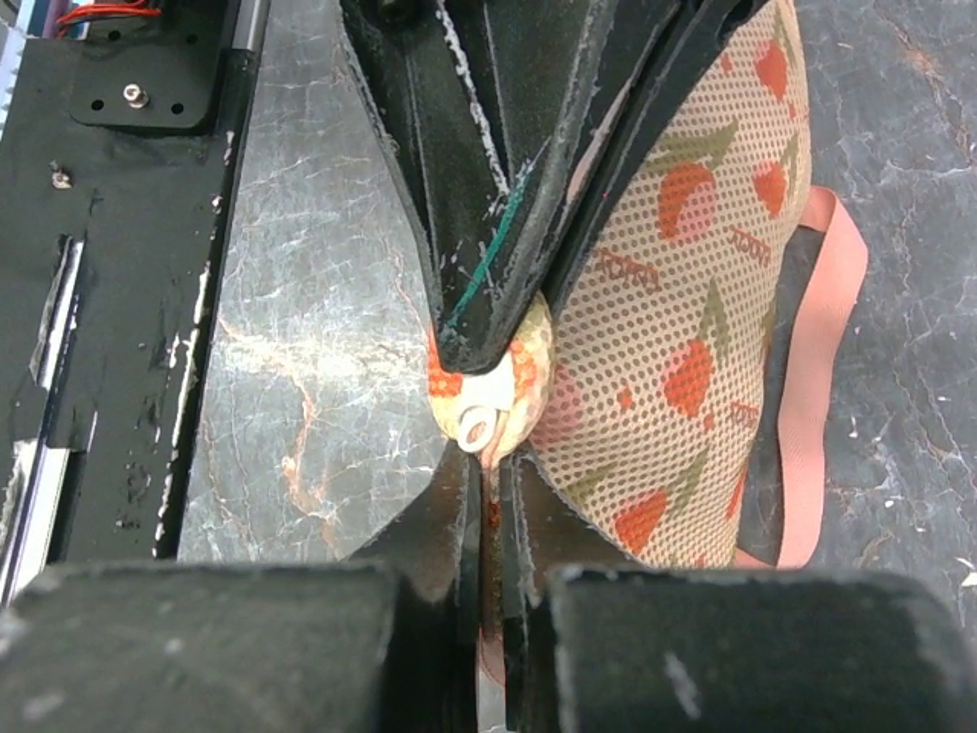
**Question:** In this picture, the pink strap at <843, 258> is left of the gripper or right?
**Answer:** Right.

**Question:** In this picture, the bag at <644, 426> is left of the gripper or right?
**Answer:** Right.

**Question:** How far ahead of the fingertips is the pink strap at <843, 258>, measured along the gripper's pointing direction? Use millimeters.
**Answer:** 148mm.

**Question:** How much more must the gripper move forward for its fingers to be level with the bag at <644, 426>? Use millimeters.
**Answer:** 10mm.

